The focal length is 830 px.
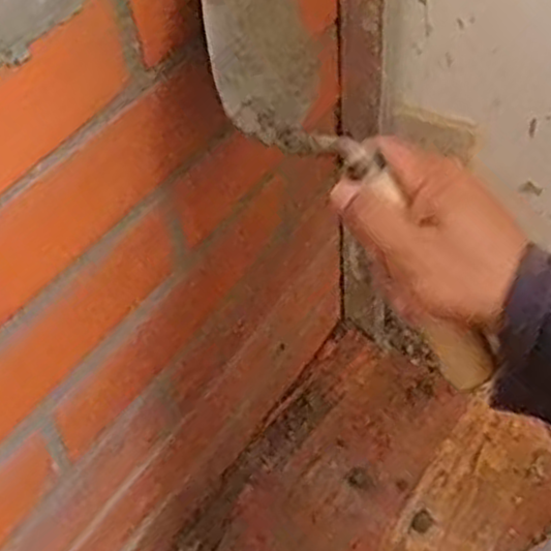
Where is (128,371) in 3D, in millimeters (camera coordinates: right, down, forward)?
(-90, 59, 521)

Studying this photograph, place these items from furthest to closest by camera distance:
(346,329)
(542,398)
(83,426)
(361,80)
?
(346,329)
(361,80)
(83,426)
(542,398)

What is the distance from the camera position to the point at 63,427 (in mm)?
491

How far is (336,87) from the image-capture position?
59.2 centimetres

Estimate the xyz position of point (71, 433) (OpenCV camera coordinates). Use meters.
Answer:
(-0.119, 0.092, 0.498)

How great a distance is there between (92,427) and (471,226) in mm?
257

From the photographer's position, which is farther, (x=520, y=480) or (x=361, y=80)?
(x=520, y=480)

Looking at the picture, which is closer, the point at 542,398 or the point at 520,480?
the point at 542,398

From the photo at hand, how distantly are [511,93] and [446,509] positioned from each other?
344mm

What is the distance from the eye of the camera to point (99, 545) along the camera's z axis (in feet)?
1.969

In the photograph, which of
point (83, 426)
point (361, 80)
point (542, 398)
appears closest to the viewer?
point (542, 398)

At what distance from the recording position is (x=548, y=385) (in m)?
0.423

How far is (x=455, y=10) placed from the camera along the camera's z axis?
0.534m

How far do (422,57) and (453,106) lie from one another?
43 mm

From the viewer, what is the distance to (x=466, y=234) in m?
0.410

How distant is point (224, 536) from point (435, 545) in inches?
6.65

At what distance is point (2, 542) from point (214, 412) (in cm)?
25.6

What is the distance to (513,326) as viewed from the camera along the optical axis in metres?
0.415

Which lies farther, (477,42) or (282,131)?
(477,42)

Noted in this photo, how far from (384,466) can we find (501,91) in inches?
13.22

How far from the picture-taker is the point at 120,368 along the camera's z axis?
1.677ft

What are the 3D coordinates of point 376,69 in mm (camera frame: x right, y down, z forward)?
(71, -144, 572)

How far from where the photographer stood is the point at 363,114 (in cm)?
59.9
